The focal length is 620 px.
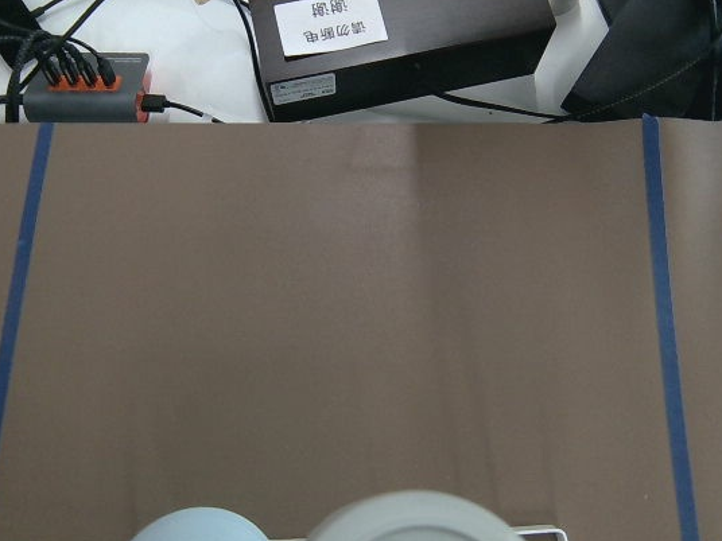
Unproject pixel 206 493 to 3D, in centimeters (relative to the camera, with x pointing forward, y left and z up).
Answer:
(35.6, 8.7, -12.6)

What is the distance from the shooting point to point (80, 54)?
48.0 centimetres

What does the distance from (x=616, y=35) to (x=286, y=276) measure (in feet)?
1.098

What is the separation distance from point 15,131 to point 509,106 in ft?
1.243

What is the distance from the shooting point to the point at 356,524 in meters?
0.173

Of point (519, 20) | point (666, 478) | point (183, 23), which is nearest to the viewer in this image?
point (666, 478)

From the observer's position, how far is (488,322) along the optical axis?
37.9 cm

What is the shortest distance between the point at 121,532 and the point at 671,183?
0.392 meters

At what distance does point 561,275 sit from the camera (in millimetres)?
386

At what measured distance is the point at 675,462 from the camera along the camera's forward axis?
358 mm

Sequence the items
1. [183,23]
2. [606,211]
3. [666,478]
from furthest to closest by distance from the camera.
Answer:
[183,23]
[606,211]
[666,478]

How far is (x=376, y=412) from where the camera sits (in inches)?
14.42

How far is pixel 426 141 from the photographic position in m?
0.408

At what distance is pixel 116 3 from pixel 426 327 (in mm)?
421

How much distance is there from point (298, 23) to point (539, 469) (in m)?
0.356

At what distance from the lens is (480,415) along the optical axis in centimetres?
36.5

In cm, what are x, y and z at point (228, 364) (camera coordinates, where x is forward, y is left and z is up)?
(37.4, 7.9, -5.6)

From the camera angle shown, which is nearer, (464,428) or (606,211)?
(464,428)

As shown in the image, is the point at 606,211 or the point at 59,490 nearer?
the point at 59,490

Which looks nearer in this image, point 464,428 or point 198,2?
point 464,428

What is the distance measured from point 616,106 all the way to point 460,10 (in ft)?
0.468

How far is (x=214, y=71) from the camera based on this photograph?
0.537 meters

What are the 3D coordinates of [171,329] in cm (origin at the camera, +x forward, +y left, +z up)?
(37.9, 11.5, -3.6)
